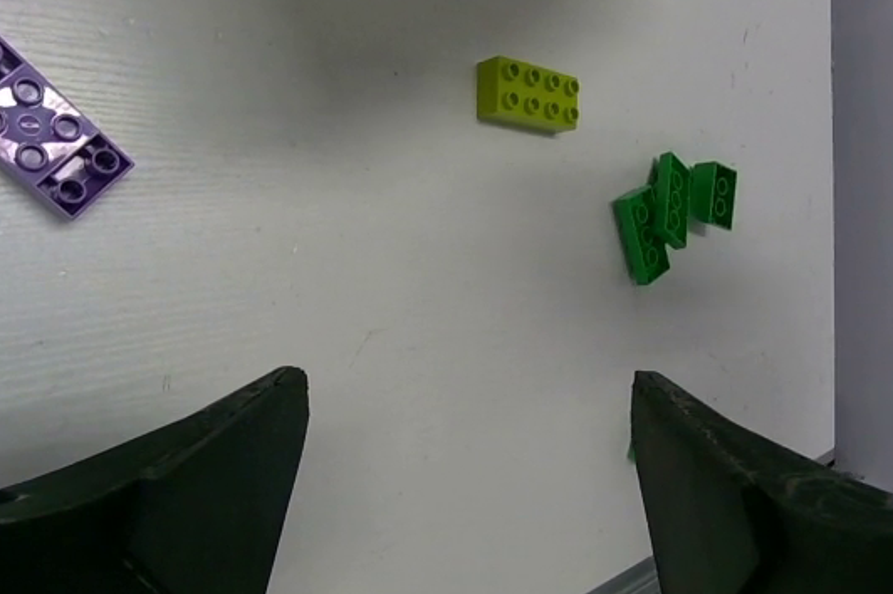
The sideways direction that takes the gripper toward the purple lego seen at (22, 123) is left.
Judged by distance to the camera, the larger yellow-green brick seen at (522, 94) versus the purple lego seen at (22, 123) is farther.
Moving the larger yellow-green brick seen at (522, 94) over to the purple lego seen at (22, 123) requires a horizontal shift in the frame to the left.
